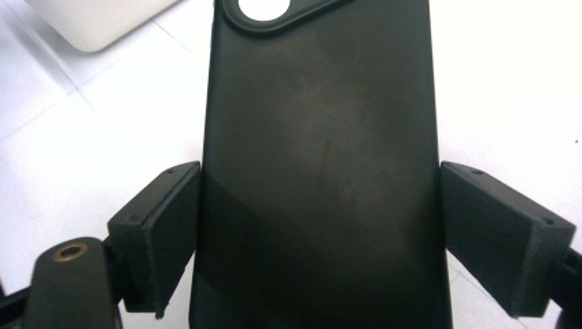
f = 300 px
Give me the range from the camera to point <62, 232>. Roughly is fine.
20 centimetres.
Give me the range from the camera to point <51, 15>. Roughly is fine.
24 centimetres.
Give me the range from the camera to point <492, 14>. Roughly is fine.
24 centimetres.
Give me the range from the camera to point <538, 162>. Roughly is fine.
18 centimetres.
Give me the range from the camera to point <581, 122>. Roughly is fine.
19 centimetres.
